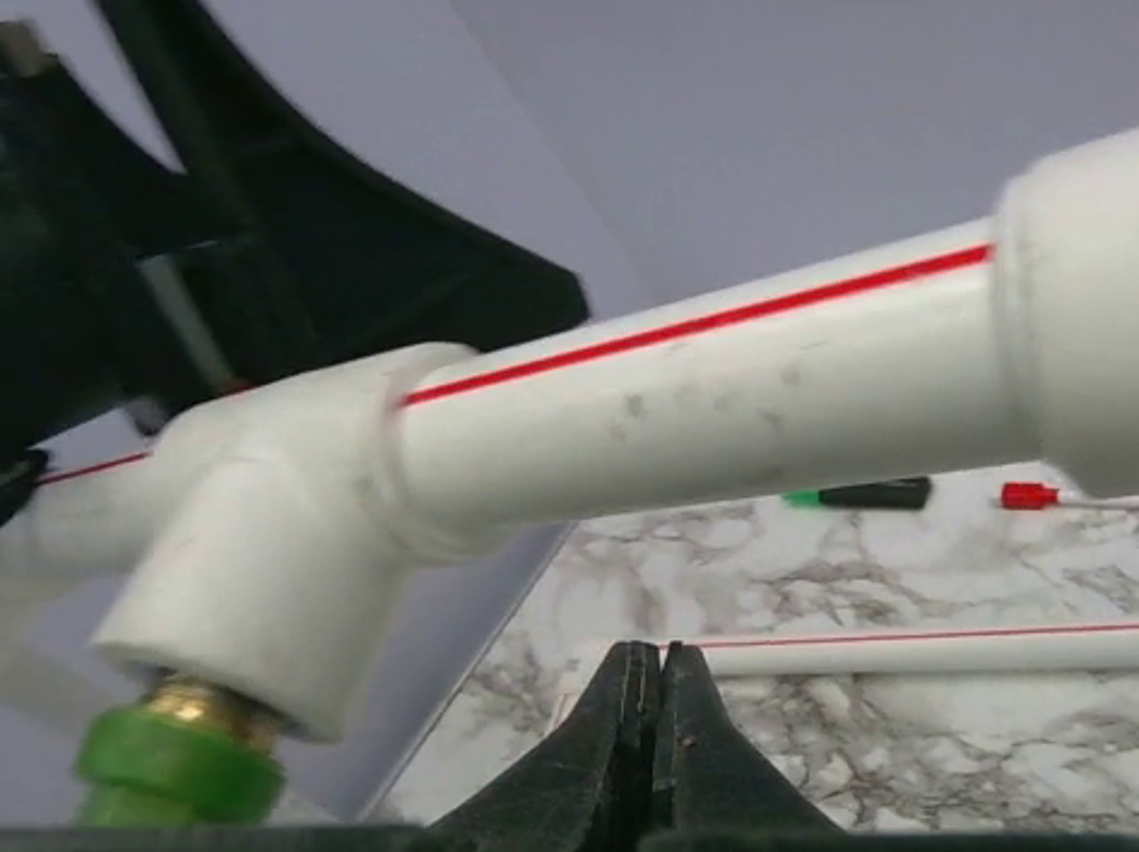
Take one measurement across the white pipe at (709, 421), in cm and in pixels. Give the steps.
Physical size ≈ 2.4 cm
Edges: (685, 302), (726, 498)
Apparent size = √((726 - 685)² + (498 - 302)²) = 200 px
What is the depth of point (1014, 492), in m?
0.560
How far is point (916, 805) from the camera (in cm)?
48.2
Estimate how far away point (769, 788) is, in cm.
8.7
